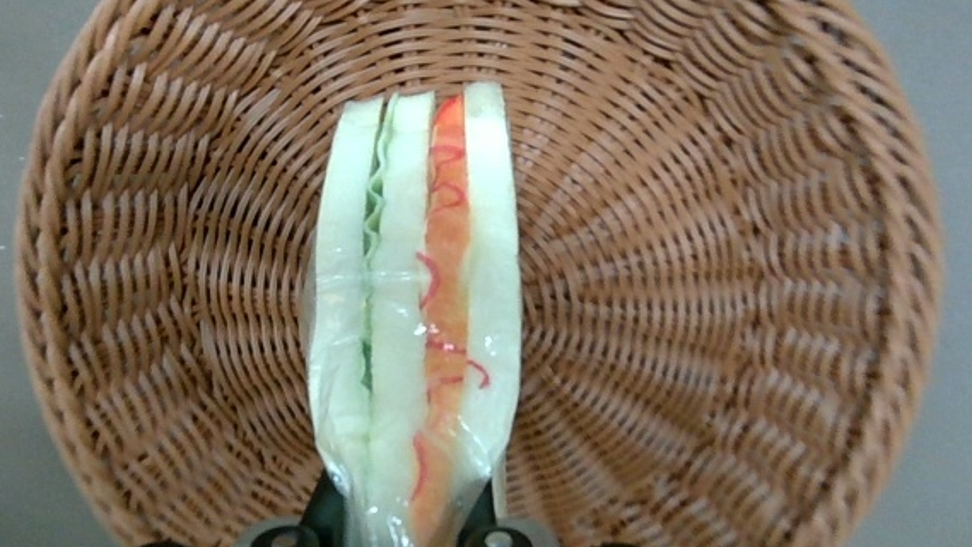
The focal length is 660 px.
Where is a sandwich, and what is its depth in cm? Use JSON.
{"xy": [419, 354], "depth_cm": 14.6}
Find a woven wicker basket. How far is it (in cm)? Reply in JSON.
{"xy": [730, 200], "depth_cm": 24.1}
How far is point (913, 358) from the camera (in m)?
0.203
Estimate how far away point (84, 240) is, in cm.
22.1
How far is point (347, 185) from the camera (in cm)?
16.4
